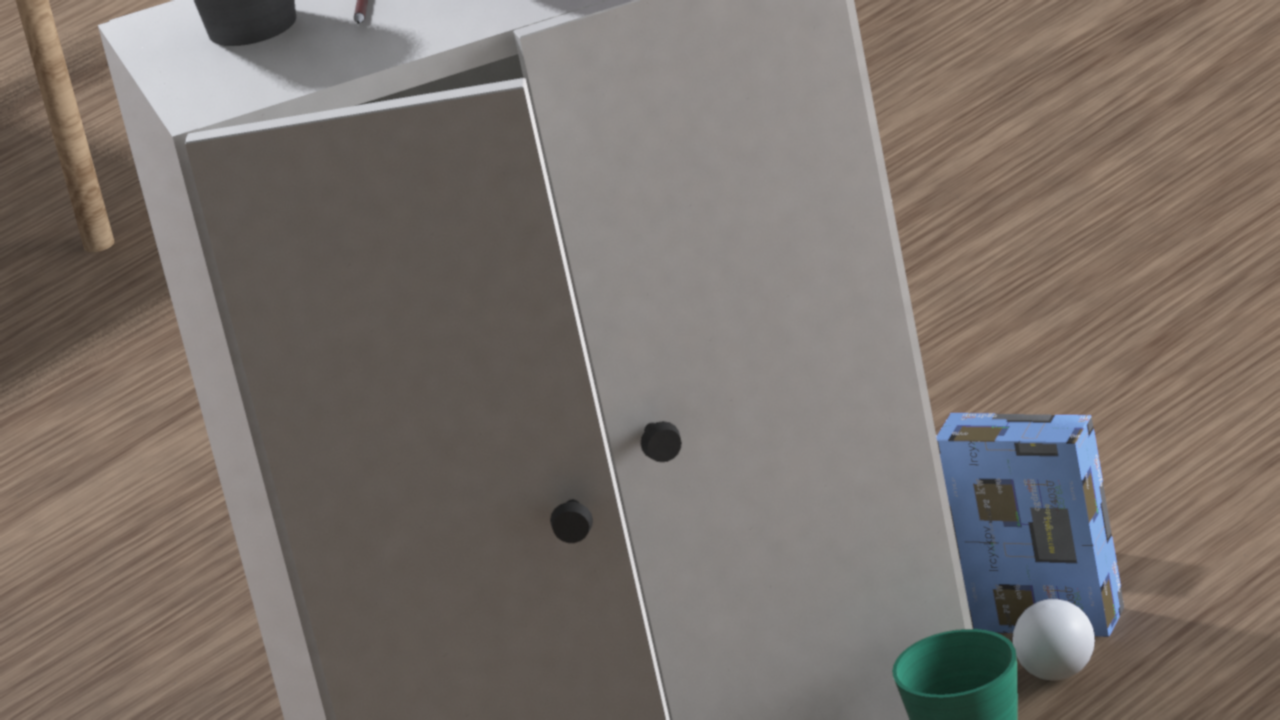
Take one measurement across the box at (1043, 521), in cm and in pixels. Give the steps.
Physical size ≈ 11.0 cm
Edge pixels: (955, 537), (1107, 511)
Size in the image = √((1107 − 955)² + (537 − 511)²) = 154 px
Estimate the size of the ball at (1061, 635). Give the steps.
Physical size ≈ 5.6 cm
Edge pixels: (1017, 657), (1089, 622)
Size in the image = √((1089 − 1017)² + (657 − 622)²) = 80 px
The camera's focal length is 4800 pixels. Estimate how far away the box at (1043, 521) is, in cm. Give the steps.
Distance from the camera = focal length × physical size ÷ size in the image = 4800 × 11.0 ÷ 154 = 342.9 cm
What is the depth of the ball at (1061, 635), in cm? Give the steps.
Distance from the camera = focal length × physical size ÷ size in the image = 4800 × 5.6 ÷ 80 = 336.0 cm
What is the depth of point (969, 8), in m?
4.42
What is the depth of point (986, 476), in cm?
337.5
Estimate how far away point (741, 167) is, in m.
3.12
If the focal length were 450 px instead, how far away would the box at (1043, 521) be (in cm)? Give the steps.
Distance from the camera = focal length × physical size ÷ size in the image = 450 × 11.0 ÷ 154 = 32.1 cm
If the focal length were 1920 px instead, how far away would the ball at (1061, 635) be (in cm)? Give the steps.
Distance from the camera = focal length × physical size ÷ size in the image = 1920 × 5.6 ÷ 80 = 134.4 cm
